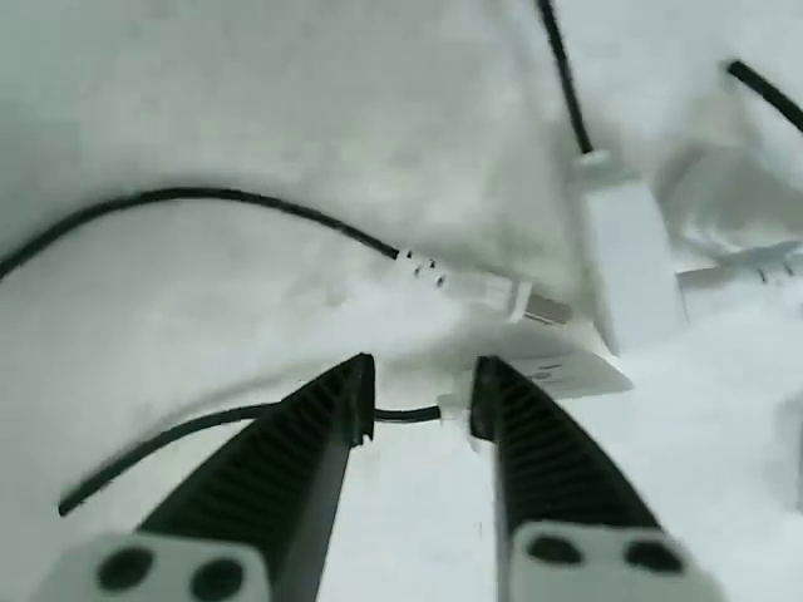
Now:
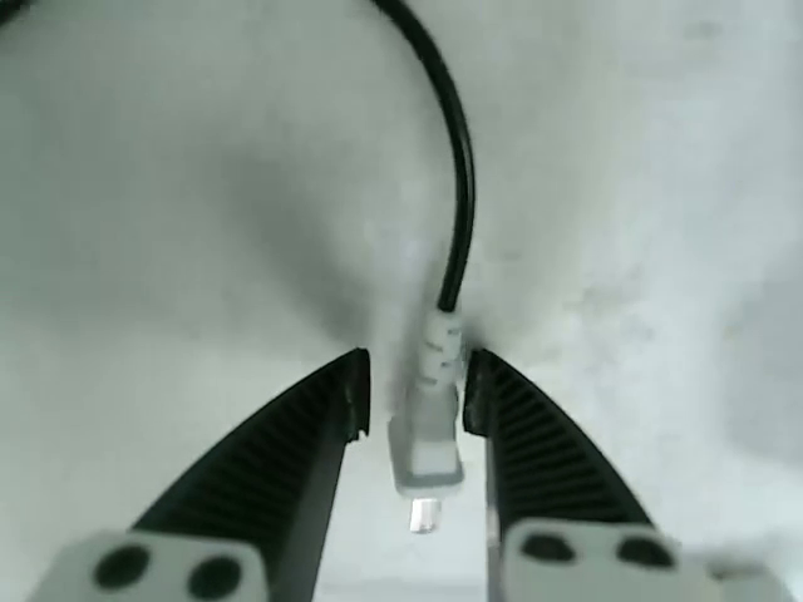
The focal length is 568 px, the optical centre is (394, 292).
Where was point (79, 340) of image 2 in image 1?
out of view
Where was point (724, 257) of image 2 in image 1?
[486, 119]
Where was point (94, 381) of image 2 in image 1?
out of view
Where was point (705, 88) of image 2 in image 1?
out of view
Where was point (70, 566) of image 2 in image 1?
on the gripper
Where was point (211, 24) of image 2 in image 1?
out of view
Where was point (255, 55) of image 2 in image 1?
out of view
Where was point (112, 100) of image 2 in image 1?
out of view
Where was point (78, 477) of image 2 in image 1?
out of view
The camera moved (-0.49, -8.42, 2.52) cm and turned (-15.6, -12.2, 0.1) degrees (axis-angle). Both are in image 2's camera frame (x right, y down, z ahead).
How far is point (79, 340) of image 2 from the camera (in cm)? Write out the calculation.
Match in image 1: out of view, so can't triangulate
Depth by eye ~ 13.2 cm
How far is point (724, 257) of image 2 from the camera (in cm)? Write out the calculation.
Match in image 1: (486, 119)
Lens distortion: small
With the camera's turn undone = (486, 119) rotated by (15.6, 12.2, -0.1) degrees = (640, -90)
Shift in y = -90 - 257 = -347 px
Pixels from centre = -90 - 292 = -382 px
Depth = (focal length * move down - pixels from centre * move ahead) / shift = (568 * (-8.42) - (-382) * 2.52) / (-347) = (-4782.56 - (-962.64)) / (-347) = -3819.92 / (-347) = 11.0 cm
